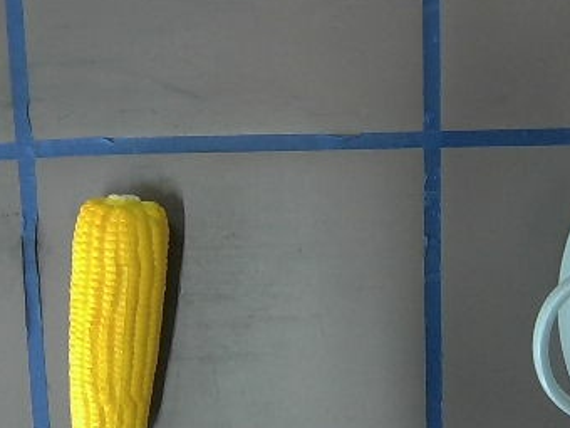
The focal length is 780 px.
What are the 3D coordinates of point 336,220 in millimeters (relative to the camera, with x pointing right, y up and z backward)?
(30, -4, -459)

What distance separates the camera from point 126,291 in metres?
0.433

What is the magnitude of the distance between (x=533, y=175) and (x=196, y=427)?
10.03 inches

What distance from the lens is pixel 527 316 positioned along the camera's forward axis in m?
0.453

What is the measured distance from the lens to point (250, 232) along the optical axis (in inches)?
18.36

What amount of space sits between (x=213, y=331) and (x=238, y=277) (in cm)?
3.7

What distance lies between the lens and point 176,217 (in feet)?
1.543

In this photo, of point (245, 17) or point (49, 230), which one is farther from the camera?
point (49, 230)

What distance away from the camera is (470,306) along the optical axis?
0.456 m

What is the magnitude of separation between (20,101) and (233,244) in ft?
0.495

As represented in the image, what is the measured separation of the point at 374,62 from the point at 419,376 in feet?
0.621

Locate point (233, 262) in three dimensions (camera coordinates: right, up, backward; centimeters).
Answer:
(-3.0, -2.9, -47.0)

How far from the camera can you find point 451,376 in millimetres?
463

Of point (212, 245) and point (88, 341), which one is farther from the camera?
point (212, 245)

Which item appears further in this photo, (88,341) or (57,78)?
(57,78)

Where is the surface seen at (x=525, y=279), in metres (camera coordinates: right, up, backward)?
(0.142, -0.039, -0.451)

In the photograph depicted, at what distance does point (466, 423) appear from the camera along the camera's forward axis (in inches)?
18.31

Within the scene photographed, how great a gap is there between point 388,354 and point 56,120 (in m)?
0.242

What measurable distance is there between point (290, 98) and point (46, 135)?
0.483ft

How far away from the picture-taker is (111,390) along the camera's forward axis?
44.1cm

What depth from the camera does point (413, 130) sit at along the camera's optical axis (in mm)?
448
